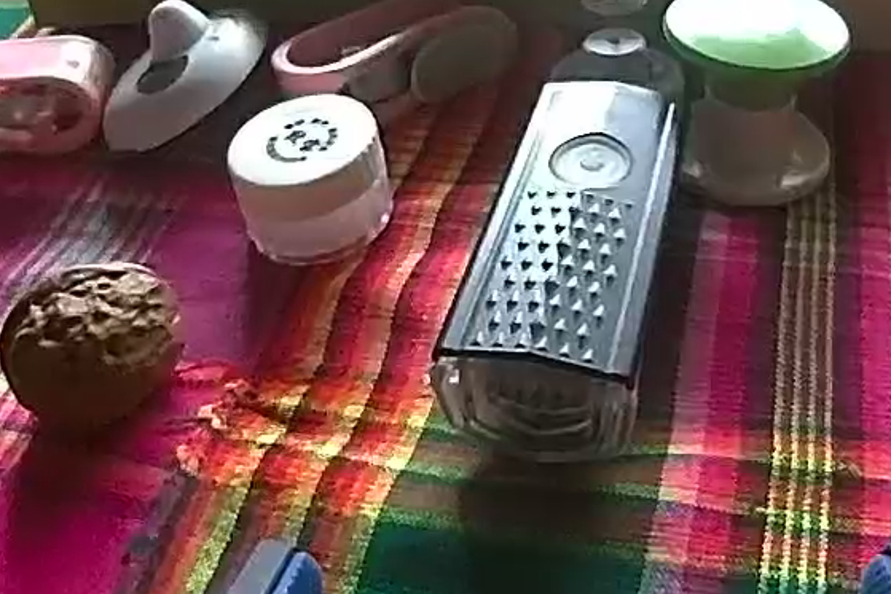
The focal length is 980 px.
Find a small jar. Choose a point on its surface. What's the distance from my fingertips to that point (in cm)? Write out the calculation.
Where the fingertips would meet: at (589, 583), depth ≈ 12.9 cm
Small jar: at (305, 177), depth ≈ 15.5 cm
Ahead = object depth − fingertip depth = 15.5 − 12.9 = 2.6 cm
Right of the fingertips ≈ -4.6 cm
Down from the fingertips ≈ -5.9 cm
Total distance = √(ahead² + right² + down²) = √(2.6² + (-4.6)² + (-5.9)²) = 7.9 cm
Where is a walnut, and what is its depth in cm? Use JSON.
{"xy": [93, 344], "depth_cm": 12.9}
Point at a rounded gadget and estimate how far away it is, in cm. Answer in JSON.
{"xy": [184, 48], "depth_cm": 18.2}
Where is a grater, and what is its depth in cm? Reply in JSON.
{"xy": [560, 263], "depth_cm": 13.5}
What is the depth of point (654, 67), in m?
0.182
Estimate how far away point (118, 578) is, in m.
0.124
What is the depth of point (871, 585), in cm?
11.1
